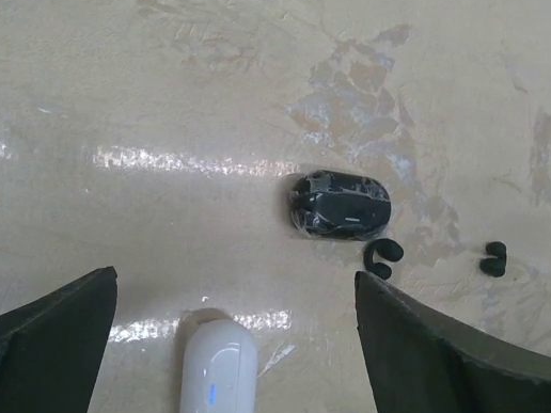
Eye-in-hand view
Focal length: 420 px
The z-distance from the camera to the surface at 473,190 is 32.2cm.
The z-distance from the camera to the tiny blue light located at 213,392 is 20.6cm.
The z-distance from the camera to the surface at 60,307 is 10.0cm.
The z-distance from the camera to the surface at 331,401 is 26.6cm.
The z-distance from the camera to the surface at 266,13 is 24.6cm.
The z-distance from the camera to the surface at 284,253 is 25.1cm.
